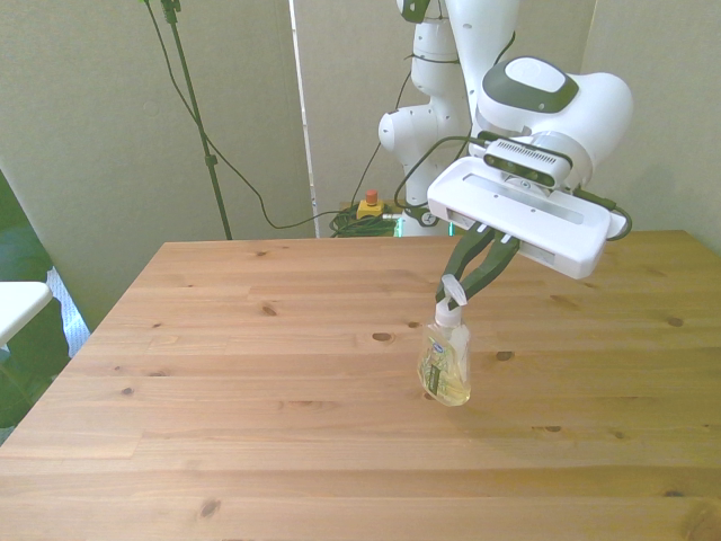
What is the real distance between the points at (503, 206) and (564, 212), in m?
0.062
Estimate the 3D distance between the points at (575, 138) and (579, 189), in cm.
5.6
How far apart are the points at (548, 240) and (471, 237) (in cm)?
7.7
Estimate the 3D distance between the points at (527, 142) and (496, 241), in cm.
12.3
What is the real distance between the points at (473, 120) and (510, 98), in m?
0.070
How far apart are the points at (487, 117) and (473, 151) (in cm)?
5.3
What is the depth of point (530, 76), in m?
0.510
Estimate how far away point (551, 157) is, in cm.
46.8
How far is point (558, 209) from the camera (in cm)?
46.1
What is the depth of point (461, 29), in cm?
65.3
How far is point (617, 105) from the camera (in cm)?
49.6
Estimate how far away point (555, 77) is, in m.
0.503
